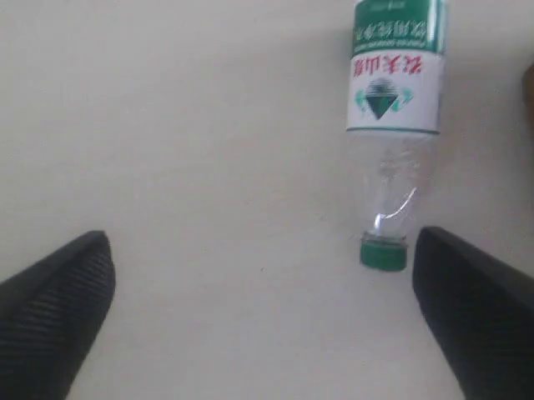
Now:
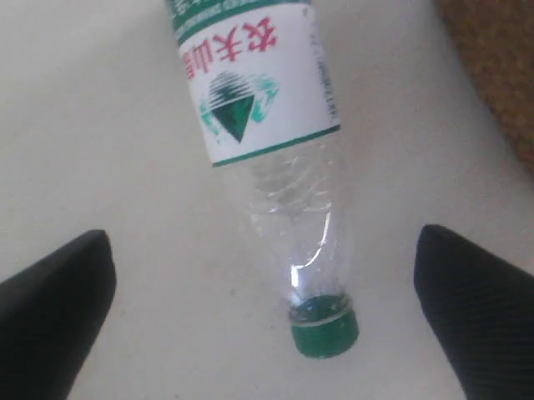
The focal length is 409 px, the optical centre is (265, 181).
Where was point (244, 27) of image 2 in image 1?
[405, 57]
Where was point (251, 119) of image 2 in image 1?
[390, 109]
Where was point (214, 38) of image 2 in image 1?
[384, 58]
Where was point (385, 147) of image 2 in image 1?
[461, 163]
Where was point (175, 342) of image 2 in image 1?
[275, 240]
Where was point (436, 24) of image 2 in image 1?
[526, 94]
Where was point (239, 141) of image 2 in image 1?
[377, 118]
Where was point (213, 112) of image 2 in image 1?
[367, 98]
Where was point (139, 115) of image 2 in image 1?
[306, 89]
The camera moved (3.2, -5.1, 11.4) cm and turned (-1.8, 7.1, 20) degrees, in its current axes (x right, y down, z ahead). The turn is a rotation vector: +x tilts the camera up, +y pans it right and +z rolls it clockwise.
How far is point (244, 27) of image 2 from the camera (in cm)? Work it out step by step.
Same point in image 1: (405, 57)
Lens distortion: small
With the camera's turn undone = (405, 57) rotated by (1.8, -7.1, -20) degrees = (301, 15)
Disparity in x = 301 - 244 = 57 px
Pixels from centre = 301 - 265 = 36 px
Depth = (focal length * move right - pixels from centre * move ahead) / disparity = (409 * 3.2 - 36 * 11.4) / 57 = (1308.8 - 410.4) / 57 = 898.4 / 57 = 15.8 cm
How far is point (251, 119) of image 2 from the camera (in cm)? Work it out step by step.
Same point in image 1: (390, 109)
Lens distortion: small
With the camera's turn undone = (390, 109) rotated by (1.8, -7.1, -20) degrees = (305, 69)
Disparity in x = 305 - 251 = 54 px
Pixels from centre = 305 - 265 = 40 px
Depth = (focal length * move right - pixels from centre * move ahead) / disparity = (409 * 3.2 - 40 * 11.4) / 54 = (1308.8 - 456) / 54 = 852.8 / 54 = 15.8 cm
